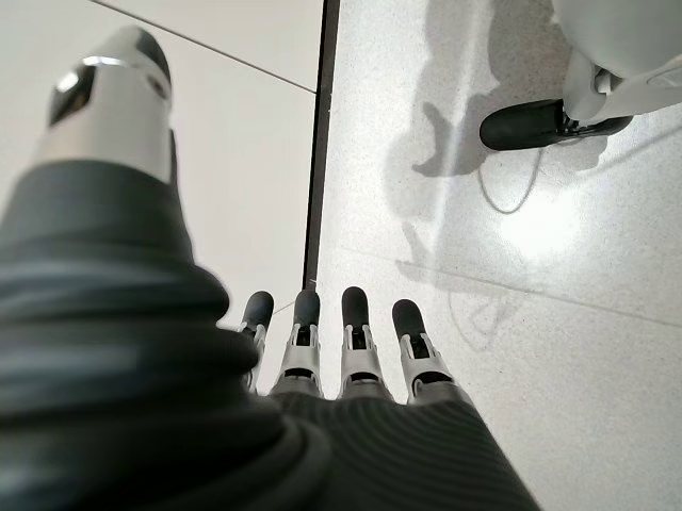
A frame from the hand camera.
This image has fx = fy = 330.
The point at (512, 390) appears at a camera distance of 58 cm.
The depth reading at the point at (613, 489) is 54 cm.
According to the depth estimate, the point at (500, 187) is 55 cm from the camera.
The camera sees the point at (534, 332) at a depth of 56 cm.
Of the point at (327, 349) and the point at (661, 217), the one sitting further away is the point at (327, 349).
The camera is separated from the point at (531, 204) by 53 cm.
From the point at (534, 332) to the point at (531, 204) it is 21 cm.
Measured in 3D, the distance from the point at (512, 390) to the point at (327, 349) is 34 cm.
